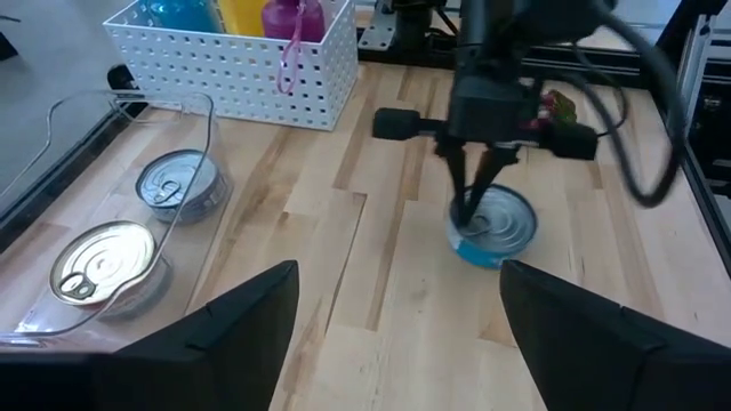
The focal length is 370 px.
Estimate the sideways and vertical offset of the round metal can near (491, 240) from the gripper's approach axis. The in-plane displacement from the gripper axis to the round metal can near (491, 240) amounts to 108 mm to the right and 96 mm down.
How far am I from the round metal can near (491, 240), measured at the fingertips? Around 272 mm to the round metal can near (491, 240).
